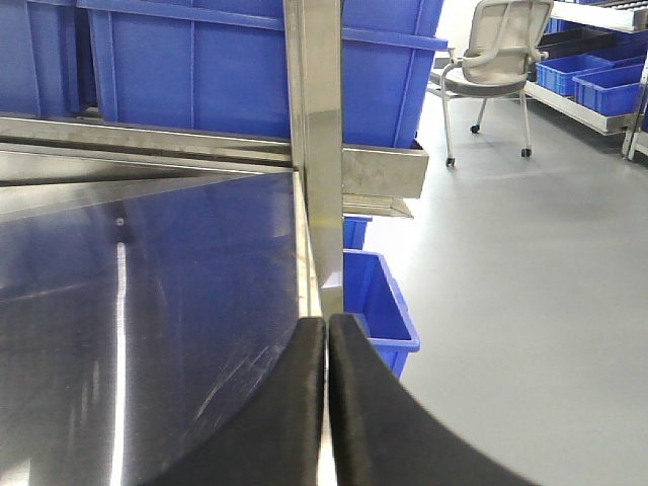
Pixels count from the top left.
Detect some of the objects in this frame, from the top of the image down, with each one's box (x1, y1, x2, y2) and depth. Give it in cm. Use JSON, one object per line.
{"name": "beige office chair", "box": [428, 0, 554, 167], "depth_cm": 253.3}
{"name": "blue plastic bin", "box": [78, 0, 447, 148], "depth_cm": 66.9}
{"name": "blue plastic bin", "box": [0, 0, 80, 116], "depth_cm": 66.1}
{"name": "metal shelf rack", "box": [0, 0, 428, 315], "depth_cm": 65.3}
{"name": "blue plastic bin", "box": [537, 55, 614, 96], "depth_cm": 312.4}
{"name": "blue plastic bin", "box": [574, 65, 643, 116], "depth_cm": 271.8}
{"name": "blue plastic bin", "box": [344, 250, 420, 378], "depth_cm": 126.7}

